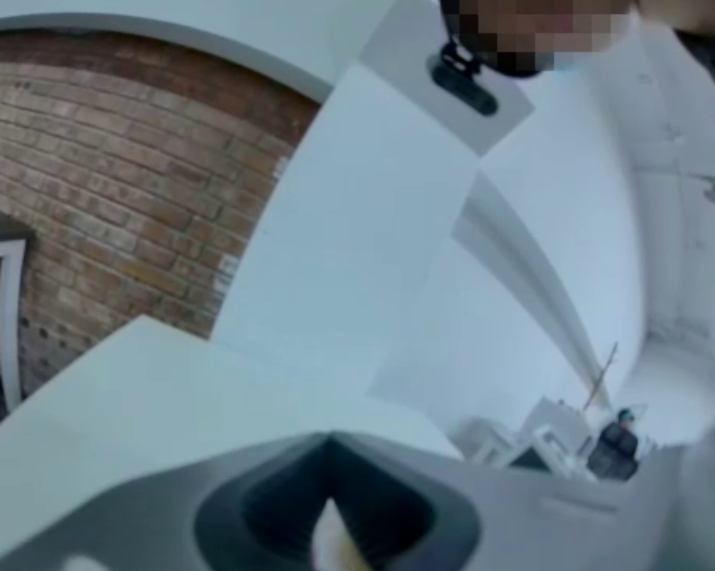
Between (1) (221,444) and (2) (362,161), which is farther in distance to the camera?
(2) (362,161)

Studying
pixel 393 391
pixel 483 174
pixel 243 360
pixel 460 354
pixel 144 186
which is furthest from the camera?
pixel 460 354

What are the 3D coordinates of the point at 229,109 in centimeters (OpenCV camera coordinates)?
(-33.0, -49.9, 53.3)

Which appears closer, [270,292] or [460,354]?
[270,292]

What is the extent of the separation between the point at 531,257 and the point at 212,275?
1201 mm

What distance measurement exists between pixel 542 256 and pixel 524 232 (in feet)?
0.539

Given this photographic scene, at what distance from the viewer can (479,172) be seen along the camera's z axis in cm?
65.8

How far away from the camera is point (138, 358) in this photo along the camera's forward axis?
25.8 cm

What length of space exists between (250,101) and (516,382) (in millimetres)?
1749

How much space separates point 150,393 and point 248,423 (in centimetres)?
14.4

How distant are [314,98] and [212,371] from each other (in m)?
0.711

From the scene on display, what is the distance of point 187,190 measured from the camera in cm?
53.1

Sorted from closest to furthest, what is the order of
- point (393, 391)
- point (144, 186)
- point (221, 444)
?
1. point (221, 444)
2. point (144, 186)
3. point (393, 391)

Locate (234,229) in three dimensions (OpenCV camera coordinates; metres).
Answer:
(-0.329, -0.160, 0.595)

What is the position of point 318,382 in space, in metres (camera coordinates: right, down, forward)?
(-0.092, 0.233, 0.535)

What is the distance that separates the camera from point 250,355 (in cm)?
47.1

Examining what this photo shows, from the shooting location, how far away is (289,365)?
0.507 metres

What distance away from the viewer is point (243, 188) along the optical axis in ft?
1.927

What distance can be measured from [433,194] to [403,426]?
0.576 metres

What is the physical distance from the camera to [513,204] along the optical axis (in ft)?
2.370

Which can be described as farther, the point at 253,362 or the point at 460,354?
the point at 460,354

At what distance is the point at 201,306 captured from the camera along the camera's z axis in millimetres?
591

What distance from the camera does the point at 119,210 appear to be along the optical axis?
462 millimetres
